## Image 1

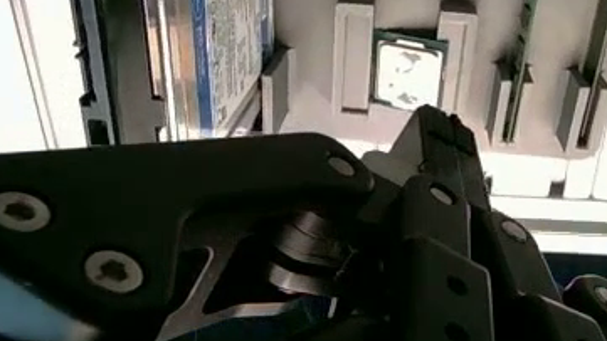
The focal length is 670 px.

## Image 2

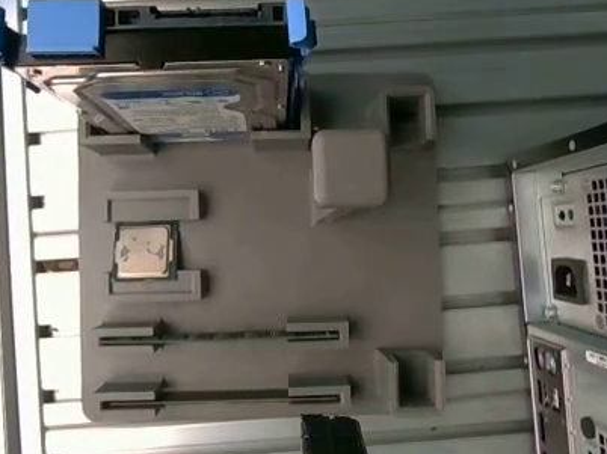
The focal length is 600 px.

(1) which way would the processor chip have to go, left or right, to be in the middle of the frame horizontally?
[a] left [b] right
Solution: [b] right
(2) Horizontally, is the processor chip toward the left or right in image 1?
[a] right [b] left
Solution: [a] right
